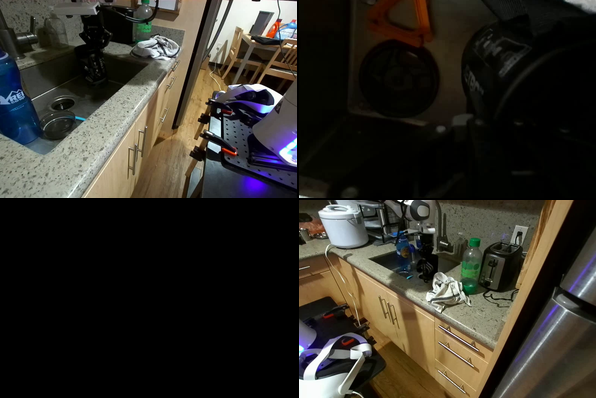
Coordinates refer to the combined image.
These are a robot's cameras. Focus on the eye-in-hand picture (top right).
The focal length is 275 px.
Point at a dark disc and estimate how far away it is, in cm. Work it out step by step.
Pixel: (398, 80)
Edges: (359, 70), (438, 89)
Apparent span = sqrt((438 - 359)^2 + (89 - 70)^2) = 81 px
Actual span: about 10.8 cm
Depth = focal length * actual span / apparent span = 275 * 10.8 / 81 = 36.7 cm
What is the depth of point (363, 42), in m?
0.36
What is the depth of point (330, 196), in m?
0.08
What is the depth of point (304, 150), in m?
0.29
